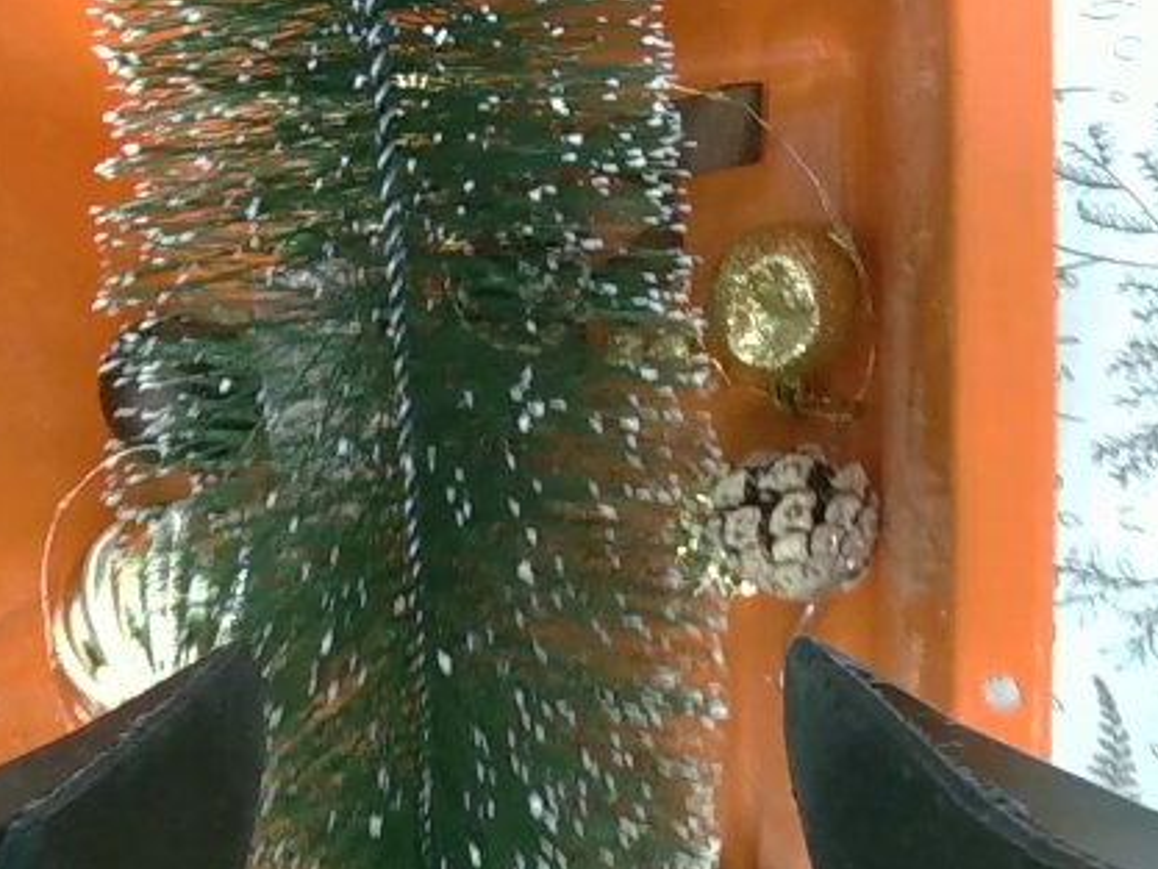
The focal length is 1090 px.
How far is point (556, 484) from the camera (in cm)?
18.7
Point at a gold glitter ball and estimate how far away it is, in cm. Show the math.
Location: (784, 301)
Endpoints: (723, 360), (845, 247)
Size in the image = √((845 - 723)² + (360 - 247)²) = 166 px
Real size ≈ 3.8 cm
Depth = focal length · real size / size in the image = 1090 · 3.8 / 166 = 25.0 cm
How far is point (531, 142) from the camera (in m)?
0.18
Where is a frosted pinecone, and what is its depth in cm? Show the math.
Location: (792, 523)
Endpoints: (784, 453), (809, 601)
Size in the image = √((809 - 784)² + (601 - 453)²) = 150 px
Real size ≈ 3.6 cm
Depth = focal length · real size / size in the image = 1090 · 3.6 / 150 = 26.2 cm
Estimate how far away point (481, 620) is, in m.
0.19
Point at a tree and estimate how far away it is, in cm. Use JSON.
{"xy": [409, 551], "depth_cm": 18.8}
